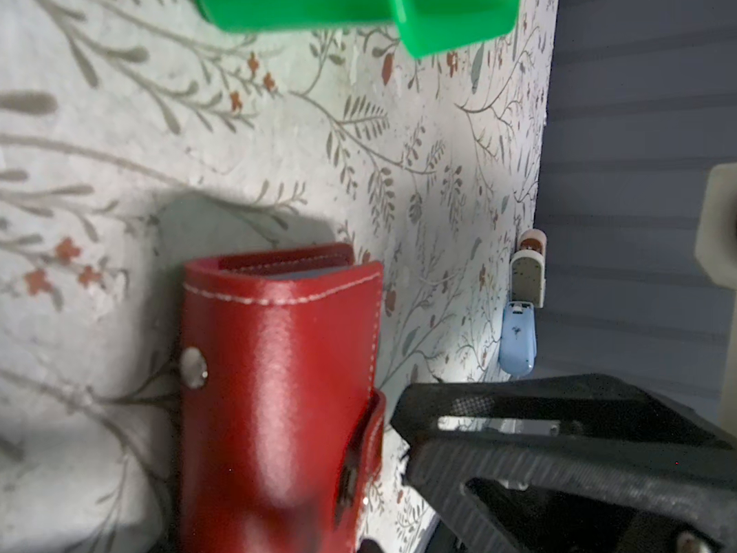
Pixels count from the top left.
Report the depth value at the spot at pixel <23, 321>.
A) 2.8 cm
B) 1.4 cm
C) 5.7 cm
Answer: C) 5.7 cm
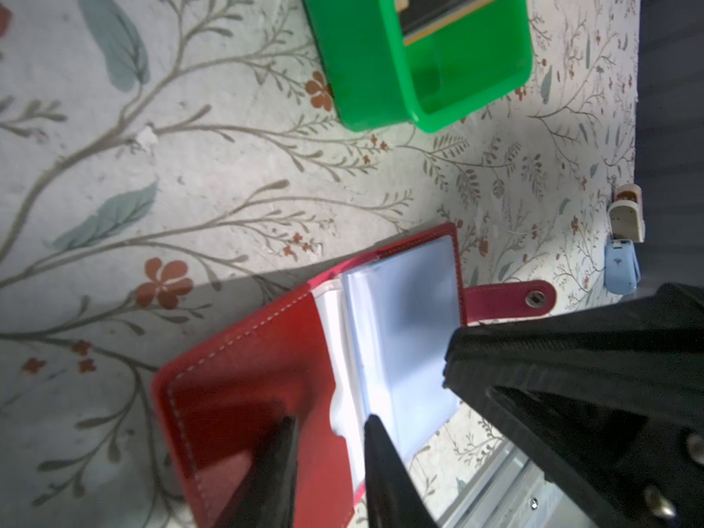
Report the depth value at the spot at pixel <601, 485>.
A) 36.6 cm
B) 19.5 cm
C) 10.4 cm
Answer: C) 10.4 cm
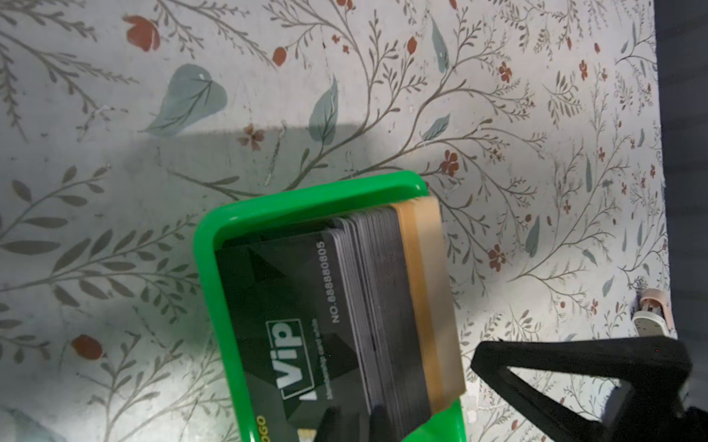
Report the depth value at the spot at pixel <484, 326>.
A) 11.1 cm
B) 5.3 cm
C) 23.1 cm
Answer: C) 23.1 cm
